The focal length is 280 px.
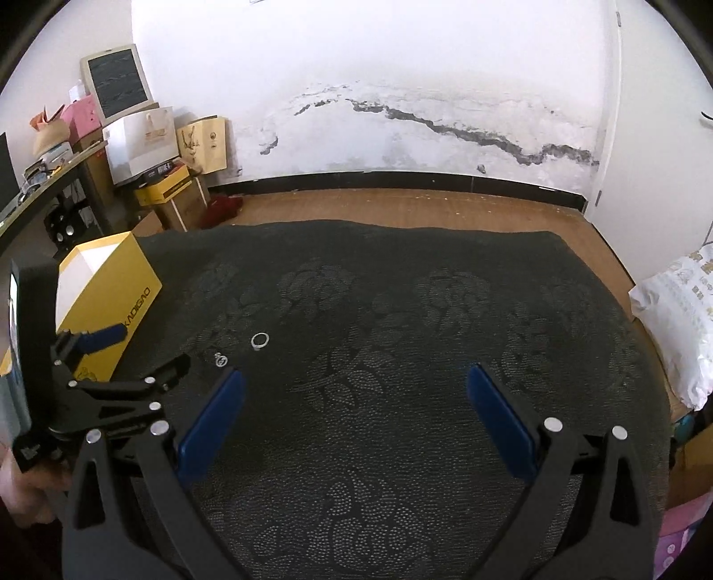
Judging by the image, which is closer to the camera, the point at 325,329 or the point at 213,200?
the point at 325,329

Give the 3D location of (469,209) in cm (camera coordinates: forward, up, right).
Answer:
(128.3, 43.5, 57.4)

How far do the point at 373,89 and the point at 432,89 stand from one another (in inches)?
11.84

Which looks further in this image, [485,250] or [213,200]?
[213,200]

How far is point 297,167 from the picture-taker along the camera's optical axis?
1459 millimetres

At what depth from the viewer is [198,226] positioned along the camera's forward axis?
136.8 centimetres

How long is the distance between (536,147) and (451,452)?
5.294ft

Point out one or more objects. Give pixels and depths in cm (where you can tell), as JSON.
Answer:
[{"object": "yellow box", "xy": [107, 290]}, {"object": "white patterned bag", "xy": [678, 321]}, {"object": "old monitor", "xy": [118, 82]}, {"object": "plain ring", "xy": [260, 341]}, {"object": "cloth", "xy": [401, 357], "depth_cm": 24.6}]

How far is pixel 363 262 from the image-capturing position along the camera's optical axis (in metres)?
0.345

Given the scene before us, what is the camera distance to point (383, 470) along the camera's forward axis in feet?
0.574

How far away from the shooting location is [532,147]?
1.129m

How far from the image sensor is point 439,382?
225 millimetres

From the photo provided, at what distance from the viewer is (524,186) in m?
1.293

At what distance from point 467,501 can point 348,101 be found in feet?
5.008

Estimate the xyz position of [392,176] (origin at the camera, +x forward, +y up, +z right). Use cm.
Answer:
(142.6, 65.3, 19.1)

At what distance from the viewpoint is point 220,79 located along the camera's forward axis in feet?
3.423

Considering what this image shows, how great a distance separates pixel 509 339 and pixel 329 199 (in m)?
1.361

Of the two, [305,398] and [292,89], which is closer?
[305,398]
